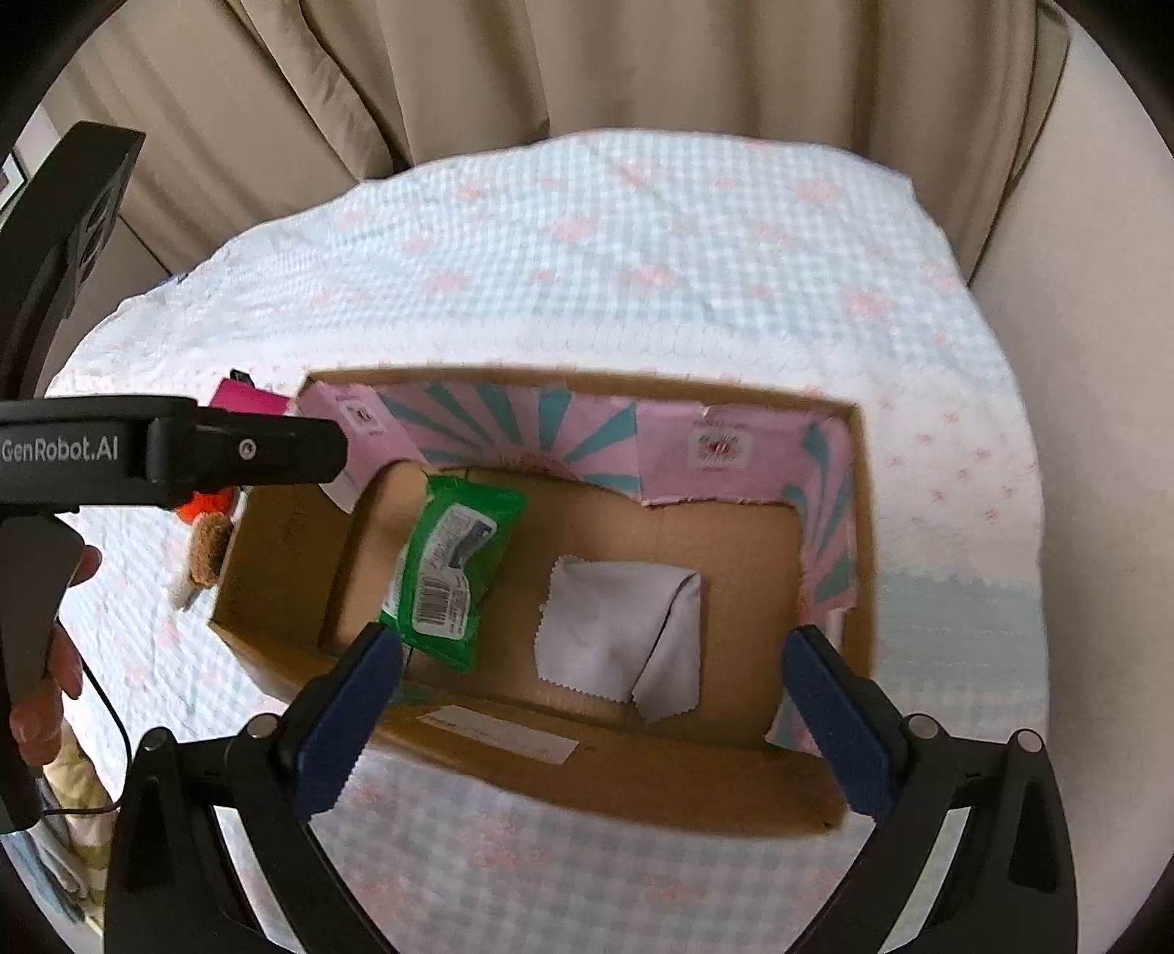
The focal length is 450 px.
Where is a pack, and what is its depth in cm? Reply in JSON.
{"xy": [448, 566], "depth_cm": 23.0}
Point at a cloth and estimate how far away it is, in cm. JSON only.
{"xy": [624, 624], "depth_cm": 22.5}
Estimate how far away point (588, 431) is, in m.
0.223
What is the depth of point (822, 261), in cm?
33.3
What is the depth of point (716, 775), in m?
0.151
